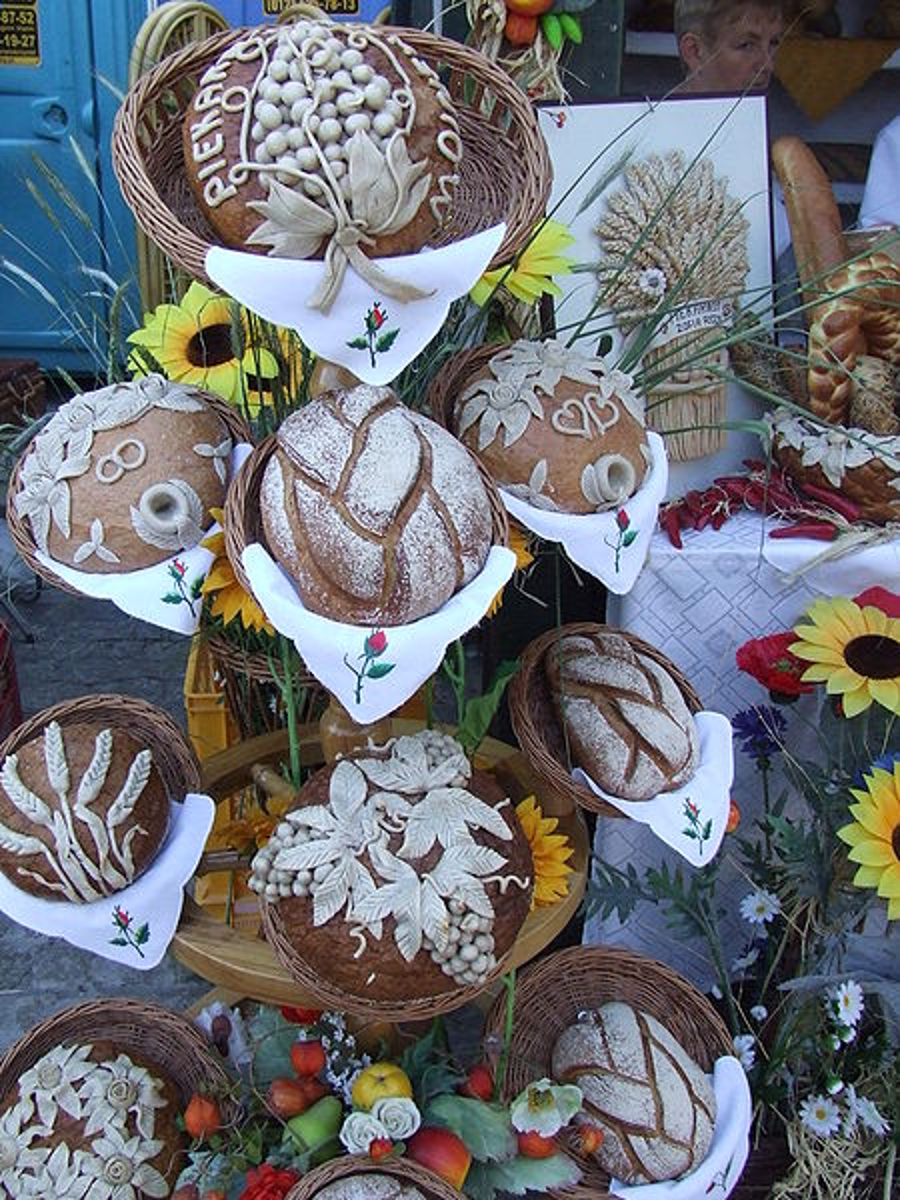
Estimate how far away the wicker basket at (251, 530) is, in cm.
104.7
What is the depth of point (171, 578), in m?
1.068
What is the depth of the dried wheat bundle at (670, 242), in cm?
187.4
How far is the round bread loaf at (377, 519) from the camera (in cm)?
99.4
